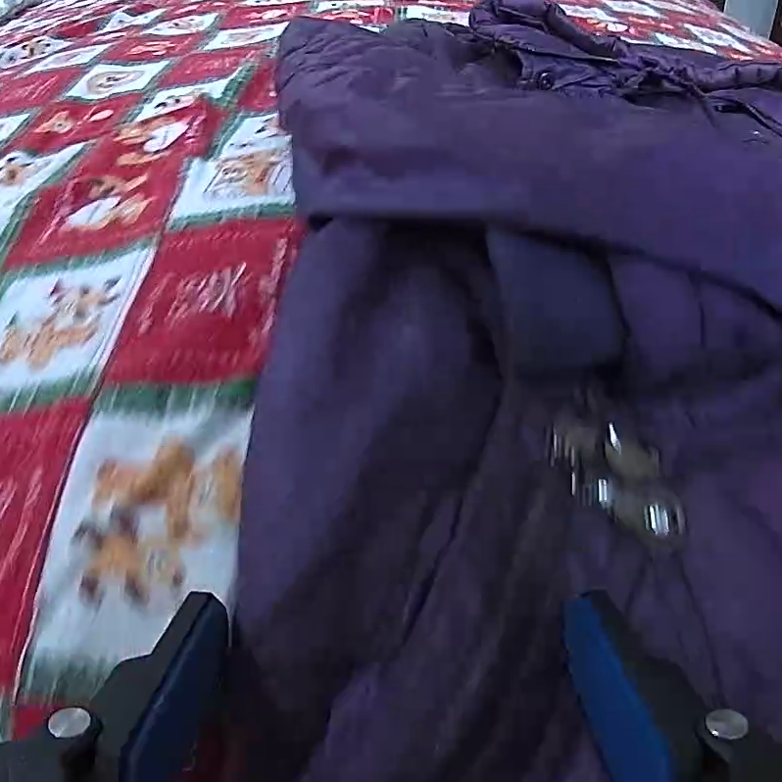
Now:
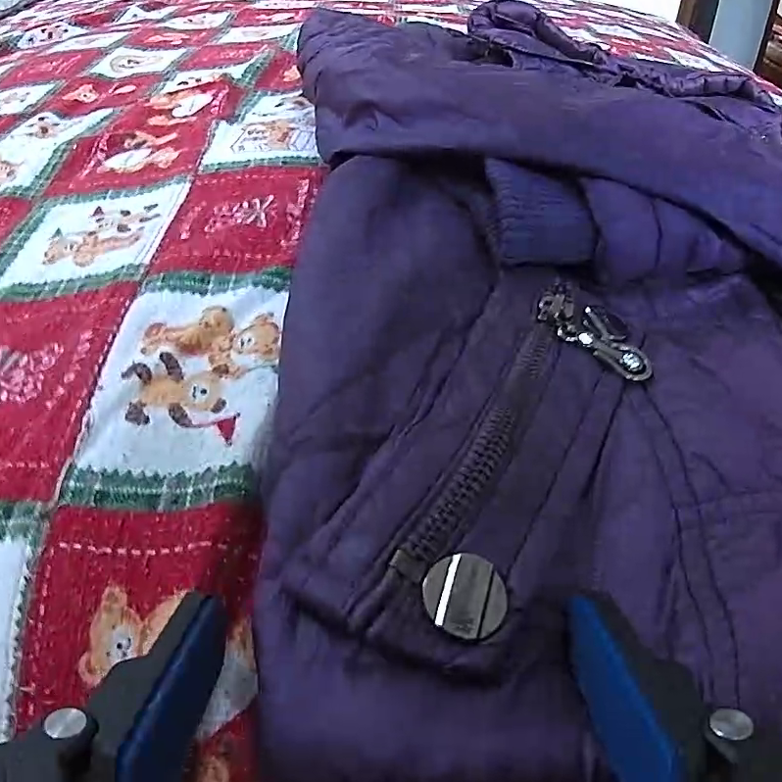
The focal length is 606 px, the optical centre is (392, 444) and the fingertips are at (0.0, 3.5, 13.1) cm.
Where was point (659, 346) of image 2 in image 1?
[695, 478]
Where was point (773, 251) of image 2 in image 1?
out of view
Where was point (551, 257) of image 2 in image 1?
[569, 362]
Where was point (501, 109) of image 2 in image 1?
[508, 159]
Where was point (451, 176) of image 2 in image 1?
[446, 240]
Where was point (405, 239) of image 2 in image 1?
[386, 349]
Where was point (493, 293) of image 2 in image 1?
[497, 419]
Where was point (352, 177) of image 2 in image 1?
[327, 255]
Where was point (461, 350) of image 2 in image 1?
[455, 519]
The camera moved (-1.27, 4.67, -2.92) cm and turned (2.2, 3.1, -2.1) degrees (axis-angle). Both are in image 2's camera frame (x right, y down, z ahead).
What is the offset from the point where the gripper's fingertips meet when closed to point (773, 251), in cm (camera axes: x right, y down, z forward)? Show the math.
Match in image 1: out of view, so can't triangulate
Depth by eye ≈ 17.8 cm
Right of the camera ≈ 13.7 cm
Down from the camera ≈ -7.0 cm
From the fingertips = (right, down, depth) - fingertips = (13.7, -7.0, 17.8) - (0.0, 3.5, 13.1) = (13.7, -10.5, 4.7) cm
Would the fingertips close on that exact spot? no
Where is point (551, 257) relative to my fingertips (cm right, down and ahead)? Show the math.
Match in image 1: (569, 362)
Lens distortion: too large to triangulate
Depth by eye ≈ 18.4 cm
Right of the camera ≈ 5.1 cm
Down from the camera ≈ -6.0 cm
From the fingertips = (right, down, depth) - fingertips = (5.1, -6.0, 18.4) - (0.0, 3.5, 13.1) = (5.1, -9.5, 5.3) cm
Would the fingertips close on that exact spot? no
